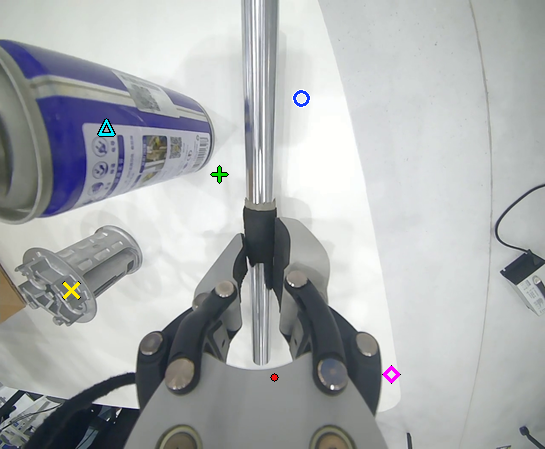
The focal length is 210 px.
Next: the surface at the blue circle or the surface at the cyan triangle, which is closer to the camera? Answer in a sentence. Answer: That's the surface at the cyan triangle.
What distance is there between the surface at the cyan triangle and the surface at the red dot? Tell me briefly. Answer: roughly 0.083 metres
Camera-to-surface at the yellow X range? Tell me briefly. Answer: Somewhere near 0.115 metres.
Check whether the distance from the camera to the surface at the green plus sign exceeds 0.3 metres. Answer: no
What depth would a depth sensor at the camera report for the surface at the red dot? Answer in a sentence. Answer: The surface at the red dot sits about 0.057 metres away.
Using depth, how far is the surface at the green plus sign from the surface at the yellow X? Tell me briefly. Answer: ~0.109 metres
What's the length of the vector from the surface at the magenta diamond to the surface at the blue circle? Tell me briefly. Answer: About 0.228 metres, straight-line.
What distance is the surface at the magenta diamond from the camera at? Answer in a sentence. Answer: I'd say 0.172 metres.
